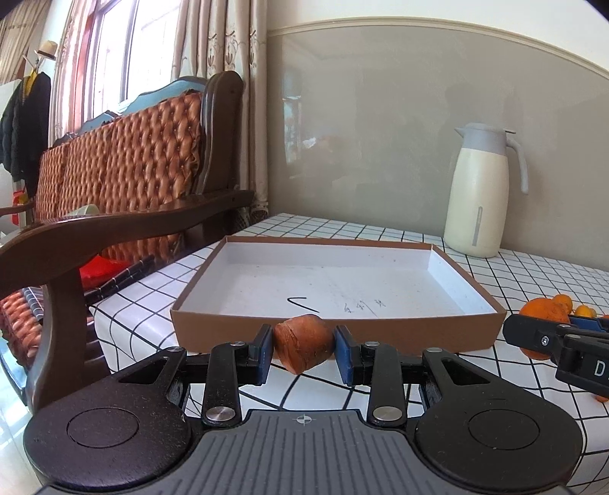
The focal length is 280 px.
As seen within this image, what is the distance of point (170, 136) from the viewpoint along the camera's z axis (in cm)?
64.5

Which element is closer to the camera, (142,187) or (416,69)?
(416,69)

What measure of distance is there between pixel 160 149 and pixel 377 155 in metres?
0.57

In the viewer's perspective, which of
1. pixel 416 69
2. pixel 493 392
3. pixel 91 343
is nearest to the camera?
pixel 493 392

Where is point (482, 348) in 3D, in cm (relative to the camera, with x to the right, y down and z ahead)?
(19.1, 9.1, 25.3)

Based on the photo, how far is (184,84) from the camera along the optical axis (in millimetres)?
664

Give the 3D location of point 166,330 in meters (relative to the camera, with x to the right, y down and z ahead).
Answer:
(-0.148, 0.071, 0.275)

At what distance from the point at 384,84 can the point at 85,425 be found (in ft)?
2.51

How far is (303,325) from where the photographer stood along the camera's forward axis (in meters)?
0.14

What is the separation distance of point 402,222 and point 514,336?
23.11 inches

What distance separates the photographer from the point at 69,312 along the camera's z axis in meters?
0.33

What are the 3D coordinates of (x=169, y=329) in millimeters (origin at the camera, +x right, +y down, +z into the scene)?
(-145, 70, 277)

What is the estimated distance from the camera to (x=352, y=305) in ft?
1.10

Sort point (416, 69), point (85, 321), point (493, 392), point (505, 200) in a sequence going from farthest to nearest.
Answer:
1. point (416, 69)
2. point (505, 200)
3. point (85, 321)
4. point (493, 392)

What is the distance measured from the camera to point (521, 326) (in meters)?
0.13

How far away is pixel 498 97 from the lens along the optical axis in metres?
0.48

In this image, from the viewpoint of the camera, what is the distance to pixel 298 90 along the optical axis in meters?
0.67

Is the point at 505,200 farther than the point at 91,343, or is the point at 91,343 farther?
the point at 505,200

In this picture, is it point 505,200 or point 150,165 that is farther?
point 150,165

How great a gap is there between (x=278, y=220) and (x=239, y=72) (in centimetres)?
44.0

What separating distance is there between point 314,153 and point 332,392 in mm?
643

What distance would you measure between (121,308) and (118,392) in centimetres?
30.3

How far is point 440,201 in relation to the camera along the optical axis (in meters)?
0.63
